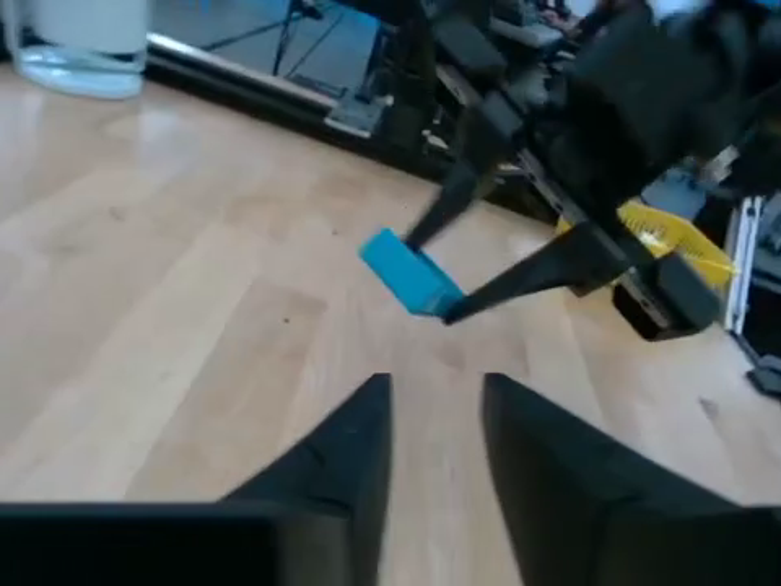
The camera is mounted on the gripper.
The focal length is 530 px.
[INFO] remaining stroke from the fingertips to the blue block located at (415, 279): 13 cm
